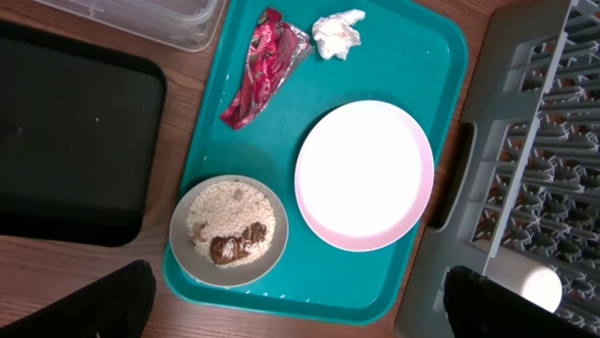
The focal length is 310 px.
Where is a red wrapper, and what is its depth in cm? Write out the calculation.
Location: (279, 48)
Edge pixels: (220, 117), (292, 25)
Size in the image = sqrt((292 - 220)^2 + (117 - 25)^2) = 117 px
Actual size ≈ 12.5 cm
Distance = focal length * actual size / size in the image = 310 * 12.5 / 117 = 33.1 cm
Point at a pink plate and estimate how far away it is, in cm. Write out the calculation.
Location: (363, 183)
Edge pixels: (330, 244), (398, 107)
Size in the image = sqrt((398 - 330)^2 + (244 - 107)^2) = 153 px
Actual size ≈ 18.8 cm
Distance = focal length * actual size / size in the image = 310 * 18.8 / 153 = 38.1 cm
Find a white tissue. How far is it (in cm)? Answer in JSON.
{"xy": [336, 37], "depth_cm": 33.8}
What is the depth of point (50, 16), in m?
0.29
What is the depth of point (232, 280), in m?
0.33
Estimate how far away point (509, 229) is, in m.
0.46
